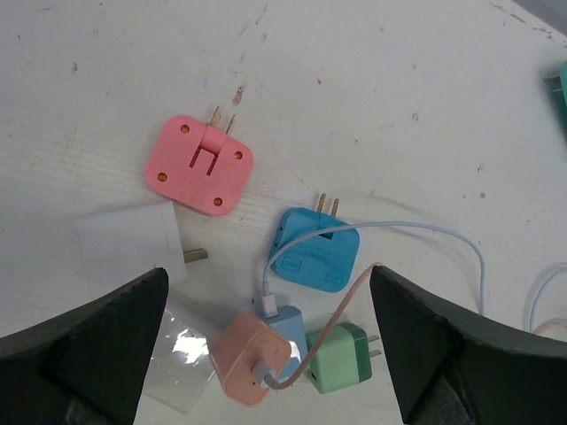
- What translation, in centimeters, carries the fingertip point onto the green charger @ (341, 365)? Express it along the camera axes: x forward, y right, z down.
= (11.0, 4.7, 8.8)
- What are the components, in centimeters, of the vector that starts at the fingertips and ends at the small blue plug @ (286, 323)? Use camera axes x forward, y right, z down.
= (9.5, 0.6, 5.2)
